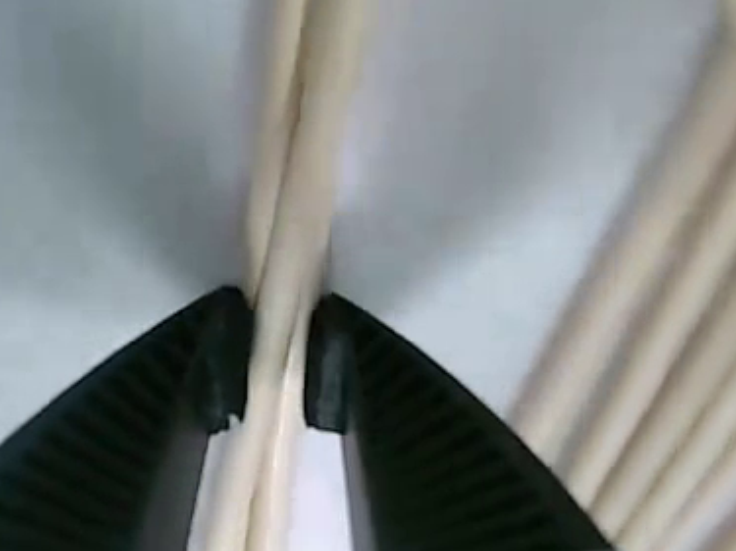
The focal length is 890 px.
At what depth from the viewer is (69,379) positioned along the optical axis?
138mm

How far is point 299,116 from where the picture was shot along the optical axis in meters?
0.121

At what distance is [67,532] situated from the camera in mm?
88

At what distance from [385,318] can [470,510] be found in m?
0.047

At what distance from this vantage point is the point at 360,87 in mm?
119

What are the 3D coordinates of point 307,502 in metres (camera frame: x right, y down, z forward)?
(-0.010, 0.037, 0.149)

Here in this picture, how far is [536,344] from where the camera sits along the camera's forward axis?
0.143 meters

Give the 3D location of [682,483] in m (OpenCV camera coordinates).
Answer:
(0.051, 0.034, 0.155)

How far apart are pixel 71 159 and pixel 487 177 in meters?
0.059

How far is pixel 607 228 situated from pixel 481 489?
0.168 feet

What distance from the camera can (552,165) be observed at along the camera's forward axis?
127 mm

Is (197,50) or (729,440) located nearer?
(197,50)

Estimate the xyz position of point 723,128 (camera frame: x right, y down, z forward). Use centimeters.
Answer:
(4.8, -2.0, 12.6)

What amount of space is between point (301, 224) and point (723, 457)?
0.270 ft

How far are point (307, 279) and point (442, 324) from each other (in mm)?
23

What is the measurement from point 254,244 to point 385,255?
0.019 m

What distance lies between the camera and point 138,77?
0.115 meters

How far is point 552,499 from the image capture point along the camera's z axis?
0.097 metres

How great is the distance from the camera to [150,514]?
94 mm

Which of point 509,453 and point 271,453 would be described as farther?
point 271,453

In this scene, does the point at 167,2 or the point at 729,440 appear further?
the point at 729,440
